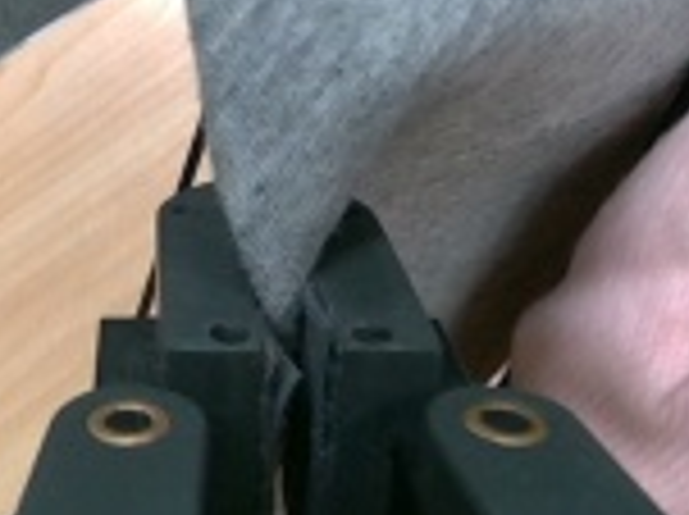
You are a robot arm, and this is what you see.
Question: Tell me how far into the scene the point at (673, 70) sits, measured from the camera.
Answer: 0.135m.

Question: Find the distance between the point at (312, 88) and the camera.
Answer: 0.089m.

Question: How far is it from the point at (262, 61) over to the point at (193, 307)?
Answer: 0.023m.

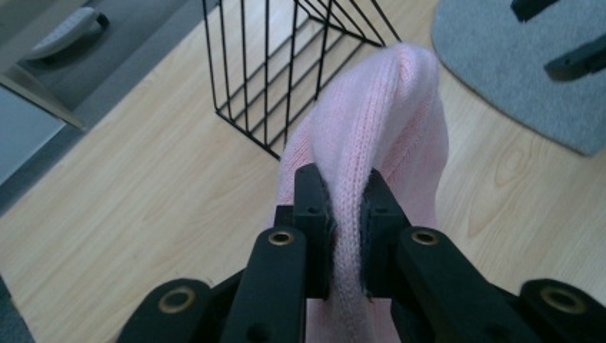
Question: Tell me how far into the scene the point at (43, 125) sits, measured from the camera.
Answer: 1.189m.

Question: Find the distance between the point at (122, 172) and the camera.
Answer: 0.395m.

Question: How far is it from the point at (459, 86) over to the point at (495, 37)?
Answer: 0.075m.

